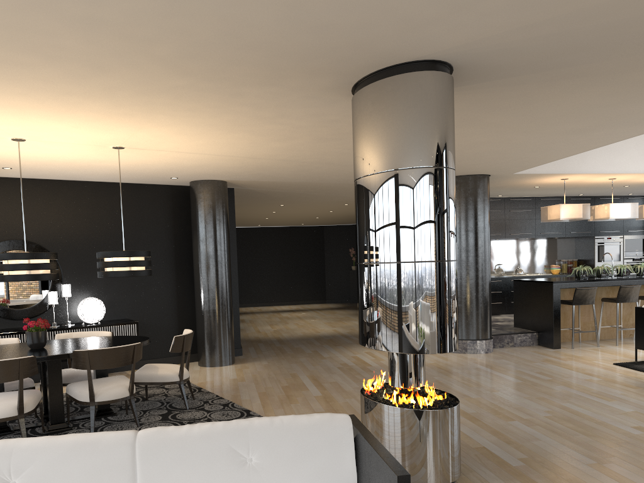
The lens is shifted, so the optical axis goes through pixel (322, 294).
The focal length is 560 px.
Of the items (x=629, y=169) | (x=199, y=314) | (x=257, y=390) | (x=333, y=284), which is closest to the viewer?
(x=257, y=390)

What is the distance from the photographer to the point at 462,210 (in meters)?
8.47

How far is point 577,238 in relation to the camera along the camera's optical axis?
42.1 feet

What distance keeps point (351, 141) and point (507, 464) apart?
3.47 metres

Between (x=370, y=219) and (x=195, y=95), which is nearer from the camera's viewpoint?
(x=370, y=219)

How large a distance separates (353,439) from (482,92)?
9.58 feet

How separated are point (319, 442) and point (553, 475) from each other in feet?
6.95

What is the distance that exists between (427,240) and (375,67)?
1158 mm

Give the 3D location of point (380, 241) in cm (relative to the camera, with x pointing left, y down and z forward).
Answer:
(-39, -35, 368)

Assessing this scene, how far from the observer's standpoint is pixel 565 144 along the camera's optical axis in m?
6.32

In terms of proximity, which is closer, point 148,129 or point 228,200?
point 148,129

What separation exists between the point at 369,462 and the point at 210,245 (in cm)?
619

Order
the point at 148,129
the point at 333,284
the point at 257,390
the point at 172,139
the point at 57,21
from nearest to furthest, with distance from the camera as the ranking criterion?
the point at 57,21 < the point at 148,129 < the point at 172,139 < the point at 257,390 < the point at 333,284

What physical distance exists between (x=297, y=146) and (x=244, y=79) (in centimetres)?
222

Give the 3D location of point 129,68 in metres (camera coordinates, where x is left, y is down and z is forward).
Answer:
(1.19, -1.40, 3.43)

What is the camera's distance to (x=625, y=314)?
9606 mm

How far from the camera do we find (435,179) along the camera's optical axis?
349cm

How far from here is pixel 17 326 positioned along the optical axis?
7340 millimetres

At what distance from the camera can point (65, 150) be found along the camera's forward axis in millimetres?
5728

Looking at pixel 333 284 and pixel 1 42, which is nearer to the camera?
pixel 1 42

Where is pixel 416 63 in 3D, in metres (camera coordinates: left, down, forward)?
(-0.59, -1.44, 3.47)

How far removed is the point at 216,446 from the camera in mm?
2422

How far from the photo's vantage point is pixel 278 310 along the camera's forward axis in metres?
17.5
